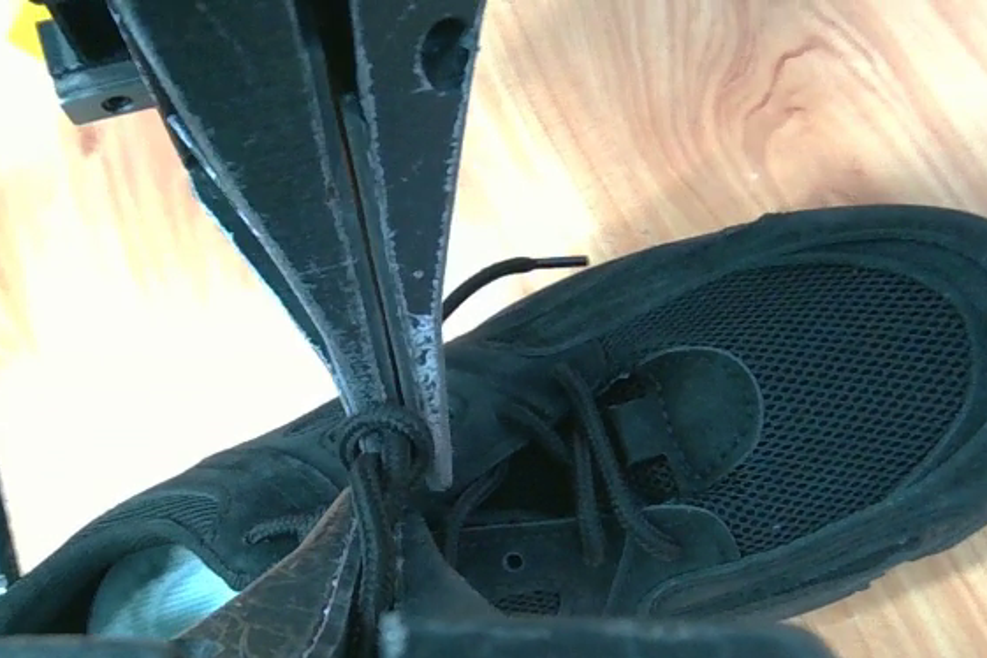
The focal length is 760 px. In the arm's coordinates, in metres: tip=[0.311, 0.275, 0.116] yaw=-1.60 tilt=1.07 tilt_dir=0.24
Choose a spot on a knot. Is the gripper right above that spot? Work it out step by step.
Knot: at (387, 423)
Spot straight below the gripper: (533, 511)
Gap right in the picture ≈ 0.014 m, after correcting for the viewing angle (in raw pixels, the point is left of the landing spot)
Gap up in the picture ≈ 0.013 m
Picture right, in the arm's axes = (cos(yaw), sin(yaw)) = (cos(-1.60), sin(-1.60)) = (-0.029, -1.000)
Picture up, in the arm's axes = (-sin(yaw), cos(yaw)) = (1.000, -0.029)
Move = gap right × picture right + gap up × picture up = 0.014 × (-0.029, -1.000) + 0.013 × (1.000, -0.029) = (0.013, -0.014) m
Target = tip + move = (0.311, 0.275) + (0.013, -0.014) = (0.324, 0.261) m
Length of the move = √(0.013² + (-0.014)²) = 0.019 m
Lined up (within 0.02 m)? 0.019 < 0.02, so yes
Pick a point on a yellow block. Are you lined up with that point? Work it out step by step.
Yellow block: at (14, 39)
Spot straight below the gripper: (533, 511)
Gap right in the picture ≈ -0.240 m
Gap up in the picture ≈ 0.222 m
Picture right, in the arm's axes = (cos(yaw), sin(yaw)) = (cos(-1.60), sin(-1.60)) = (-0.029, -1.000)
Picture up, in the arm's axes = (-sin(yaw), cos(yaw)) = (1.000, -0.029)
Move = gap right × picture right + gap up × picture up = -0.240 × (-0.029, -1.000) + 0.222 × (1.000, -0.029) = (0.229, 0.234) m
Target = tip + move = (0.311, 0.275) + (0.229, 0.234) = (0.540, 0.509) m
Length of the move = √(0.229² + 0.234²) = 0.327 m
Lined up (within 0.02 m)? 0.327 ≥ 0.02, so no
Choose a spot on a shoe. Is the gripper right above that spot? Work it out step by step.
Shoe: at (766, 405)
Spot straight below the gripper: (533, 511)
Gap right in the picture ≈ 0.069 m
Gap up in the picture ≈ 0.019 m
Picture right, in the arm's axes = (cos(yaw), sin(yaw)) = (cos(-1.60), sin(-1.60)) = (-0.029, -1.000)
Picture up, in the arm's axes = (-sin(yaw), cos(yaw)) = (1.000, -0.029)
Move = gap right × picture right + gap up × picture up = 0.069 × (-0.029, -1.000) + 0.019 × (1.000, -0.029) = (0.017, -0.070) m
Target = tip + move = (0.311, 0.275) + (0.017, -0.070) = (0.328, 0.205) m
Length of the move = √(0.017² + (-0.070)²) = 0.072 m
Lined up (within 0.02 m)? 0.072 ≥ 0.02, so no
